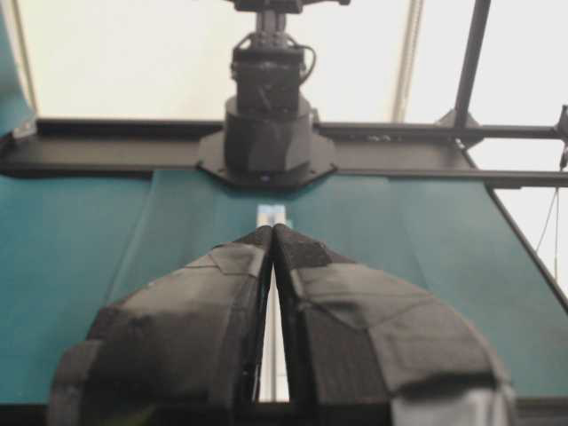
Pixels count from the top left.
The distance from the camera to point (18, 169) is 65.8 centimeters.
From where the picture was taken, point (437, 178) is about 66.9 centimeters away.
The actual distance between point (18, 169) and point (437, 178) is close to 49.2 centimeters.
